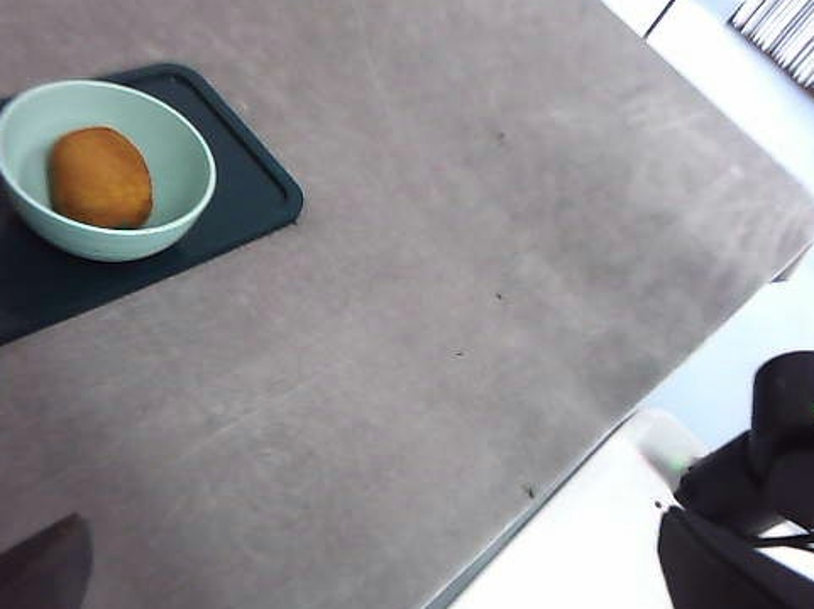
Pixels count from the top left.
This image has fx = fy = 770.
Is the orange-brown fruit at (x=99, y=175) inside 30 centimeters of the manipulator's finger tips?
No.
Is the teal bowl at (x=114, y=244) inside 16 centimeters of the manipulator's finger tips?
No.
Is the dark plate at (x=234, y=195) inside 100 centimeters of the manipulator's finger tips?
Yes.
